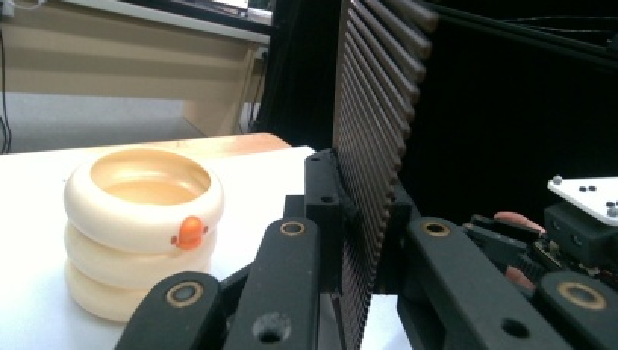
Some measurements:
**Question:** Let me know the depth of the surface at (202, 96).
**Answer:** 173.0 cm

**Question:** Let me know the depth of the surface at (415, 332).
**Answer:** 7.4 cm

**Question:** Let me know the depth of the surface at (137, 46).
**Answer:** 140.1 cm

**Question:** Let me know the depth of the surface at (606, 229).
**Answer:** 21.1 cm

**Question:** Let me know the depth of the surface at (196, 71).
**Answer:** 164.0 cm

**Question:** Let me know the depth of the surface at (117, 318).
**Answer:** 22.6 cm

